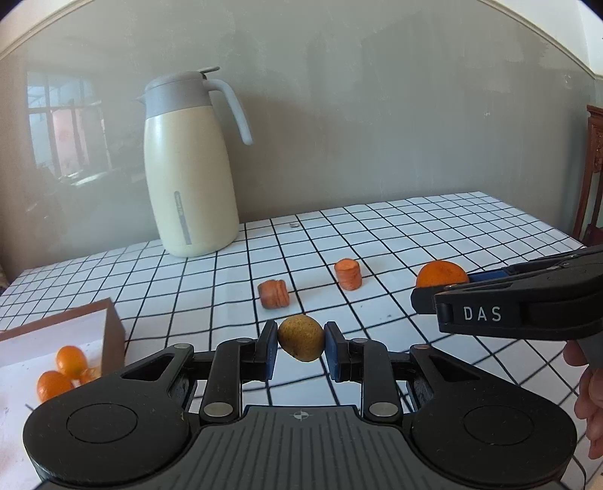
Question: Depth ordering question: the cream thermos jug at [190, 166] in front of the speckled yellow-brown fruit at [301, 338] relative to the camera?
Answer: No.

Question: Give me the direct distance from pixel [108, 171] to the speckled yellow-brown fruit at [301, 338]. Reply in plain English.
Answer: Going straight from pixel [108, 171] to the speckled yellow-brown fruit at [301, 338] covers 51.4 cm.

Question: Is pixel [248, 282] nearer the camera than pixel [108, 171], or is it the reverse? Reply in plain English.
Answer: Out of pixel [248, 282] and pixel [108, 171], closest to the camera is pixel [248, 282].

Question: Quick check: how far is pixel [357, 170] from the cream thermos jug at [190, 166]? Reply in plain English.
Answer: Measured point to point, pixel [357, 170] and the cream thermos jug at [190, 166] are 32.7 cm apart.

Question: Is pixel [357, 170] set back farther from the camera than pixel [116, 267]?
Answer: Yes.

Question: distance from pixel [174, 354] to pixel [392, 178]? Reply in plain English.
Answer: The vector from pixel [174, 354] to pixel [392, 178] has a length of 56.7 cm.

